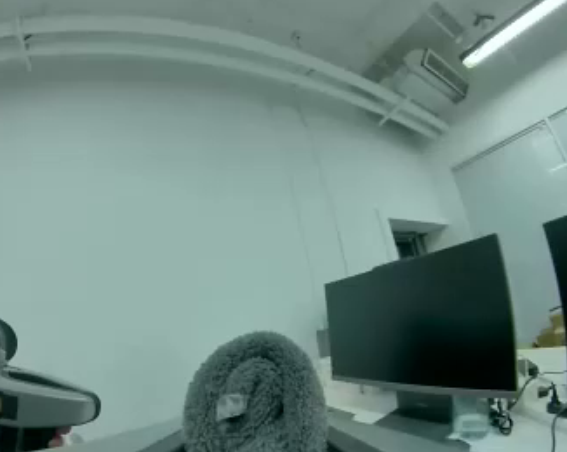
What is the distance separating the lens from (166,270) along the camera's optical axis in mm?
1322

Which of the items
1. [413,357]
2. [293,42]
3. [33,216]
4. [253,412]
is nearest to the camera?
[253,412]

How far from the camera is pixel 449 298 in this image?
52.4 cm

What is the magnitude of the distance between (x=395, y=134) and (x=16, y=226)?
11.709ft

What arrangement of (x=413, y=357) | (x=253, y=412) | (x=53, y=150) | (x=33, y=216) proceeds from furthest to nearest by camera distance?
(x=53, y=150), (x=33, y=216), (x=413, y=357), (x=253, y=412)

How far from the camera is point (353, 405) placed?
0.77m

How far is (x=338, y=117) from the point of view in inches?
102.89

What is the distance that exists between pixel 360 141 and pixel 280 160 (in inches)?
41.85

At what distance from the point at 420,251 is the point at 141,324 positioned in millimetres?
3030

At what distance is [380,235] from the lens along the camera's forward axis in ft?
7.33

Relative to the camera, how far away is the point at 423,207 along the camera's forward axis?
9.059ft

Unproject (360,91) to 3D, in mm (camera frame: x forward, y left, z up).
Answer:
(2557, -769, 1348)

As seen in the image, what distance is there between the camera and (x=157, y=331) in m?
1.18

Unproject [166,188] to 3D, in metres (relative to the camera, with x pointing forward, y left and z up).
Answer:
(1.507, 0.694, 0.243)

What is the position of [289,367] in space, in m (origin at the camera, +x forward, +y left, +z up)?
(0.077, -0.003, -0.045)

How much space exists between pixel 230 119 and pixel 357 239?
1333 mm

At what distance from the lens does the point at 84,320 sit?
40.31 inches

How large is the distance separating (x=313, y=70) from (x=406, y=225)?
1.68 metres

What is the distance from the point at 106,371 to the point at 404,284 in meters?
1.33

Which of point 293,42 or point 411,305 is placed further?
point 293,42

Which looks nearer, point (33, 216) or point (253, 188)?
point (33, 216)

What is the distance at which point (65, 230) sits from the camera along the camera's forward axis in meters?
1.14
